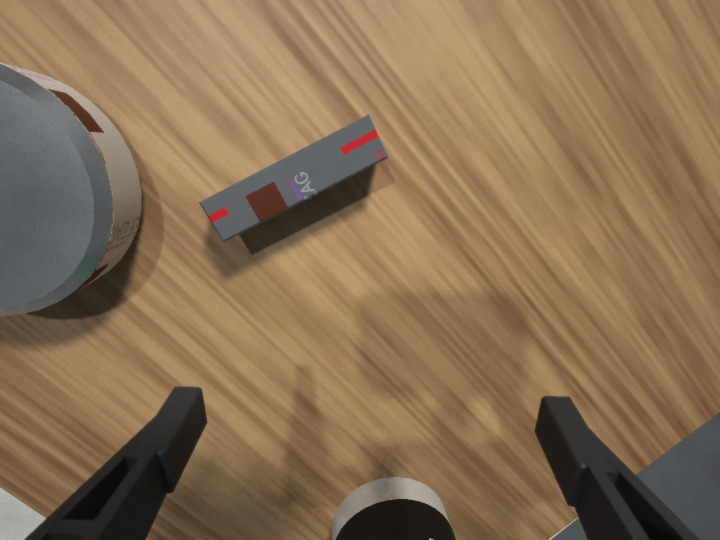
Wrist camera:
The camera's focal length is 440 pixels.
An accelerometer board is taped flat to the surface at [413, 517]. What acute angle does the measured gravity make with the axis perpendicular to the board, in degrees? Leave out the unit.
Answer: 90
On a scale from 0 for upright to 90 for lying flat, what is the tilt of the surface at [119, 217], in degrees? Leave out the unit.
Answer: 0
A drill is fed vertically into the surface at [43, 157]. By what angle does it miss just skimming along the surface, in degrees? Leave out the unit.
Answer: 90
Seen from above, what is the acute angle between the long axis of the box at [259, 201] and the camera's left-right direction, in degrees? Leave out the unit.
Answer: 26
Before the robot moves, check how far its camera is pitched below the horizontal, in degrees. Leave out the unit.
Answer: 74
